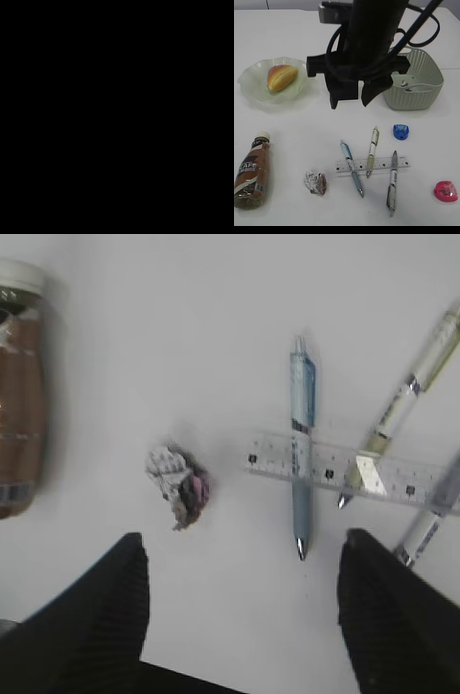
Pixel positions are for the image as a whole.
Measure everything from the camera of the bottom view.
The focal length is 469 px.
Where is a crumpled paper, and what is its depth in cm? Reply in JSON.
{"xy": [178, 485], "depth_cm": 30.1}
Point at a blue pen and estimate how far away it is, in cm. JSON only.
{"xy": [301, 446], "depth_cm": 30.2}
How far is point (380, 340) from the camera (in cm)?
29.6
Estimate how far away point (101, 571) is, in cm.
9.5
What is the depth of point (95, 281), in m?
0.32
